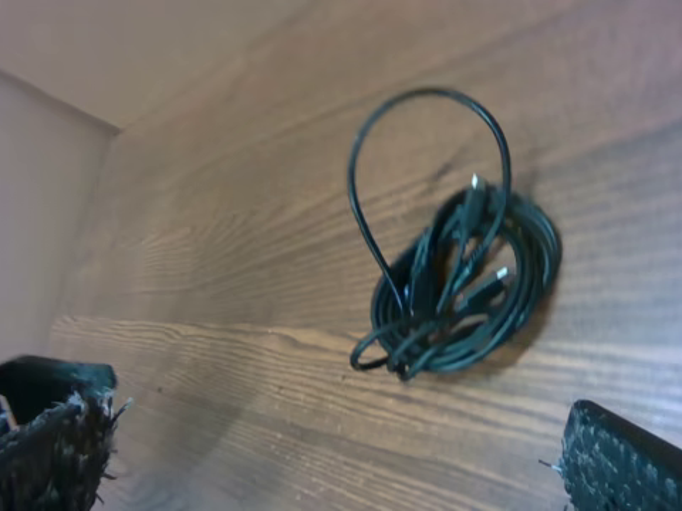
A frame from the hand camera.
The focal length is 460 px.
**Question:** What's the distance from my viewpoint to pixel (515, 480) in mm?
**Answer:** About 233 mm

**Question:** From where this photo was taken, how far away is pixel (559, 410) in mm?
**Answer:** About 229 mm

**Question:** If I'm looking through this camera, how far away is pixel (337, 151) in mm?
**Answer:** About 415 mm

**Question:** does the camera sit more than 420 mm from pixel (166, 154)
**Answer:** Yes

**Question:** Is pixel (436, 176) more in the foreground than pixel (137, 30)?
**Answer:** Yes

